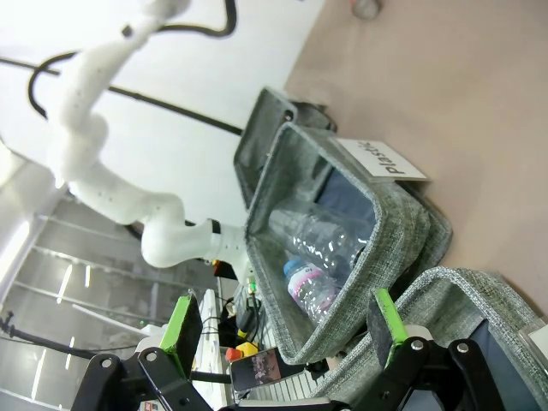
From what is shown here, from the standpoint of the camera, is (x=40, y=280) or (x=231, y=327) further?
(x=40, y=280)

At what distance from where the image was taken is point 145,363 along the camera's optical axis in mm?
86

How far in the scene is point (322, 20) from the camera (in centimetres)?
72.9

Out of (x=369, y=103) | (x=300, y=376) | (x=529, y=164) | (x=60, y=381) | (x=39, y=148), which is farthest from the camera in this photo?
(x=60, y=381)

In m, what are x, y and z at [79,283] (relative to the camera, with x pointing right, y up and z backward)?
(-2.182, -0.810, -2.954)

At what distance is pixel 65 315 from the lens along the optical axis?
2617 millimetres

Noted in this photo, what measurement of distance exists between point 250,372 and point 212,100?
0.976m

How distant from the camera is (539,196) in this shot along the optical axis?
0.196 meters

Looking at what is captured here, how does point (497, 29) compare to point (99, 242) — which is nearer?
point (497, 29)

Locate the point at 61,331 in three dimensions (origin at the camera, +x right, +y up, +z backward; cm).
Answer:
(-215.8, -121.8, -247.3)

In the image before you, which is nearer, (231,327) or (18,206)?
(231,327)

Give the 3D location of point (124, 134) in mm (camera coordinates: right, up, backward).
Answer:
(-676, 344, -1270)

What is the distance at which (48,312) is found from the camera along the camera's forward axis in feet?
8.172

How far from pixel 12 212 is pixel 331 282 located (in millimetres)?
3451

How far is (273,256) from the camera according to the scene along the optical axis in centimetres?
51.5

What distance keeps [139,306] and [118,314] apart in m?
0.312

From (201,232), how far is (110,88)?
2.504 ft

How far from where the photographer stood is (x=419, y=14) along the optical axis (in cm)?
37.9

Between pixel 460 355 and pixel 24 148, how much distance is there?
2.083 m

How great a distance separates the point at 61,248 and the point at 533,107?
3949 millimetres

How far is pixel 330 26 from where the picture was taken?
67.7 cm

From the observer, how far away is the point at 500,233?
0.747ft

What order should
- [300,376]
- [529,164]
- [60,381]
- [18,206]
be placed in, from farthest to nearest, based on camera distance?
[18,206]
[60,381]
[300,376]
[529,164]
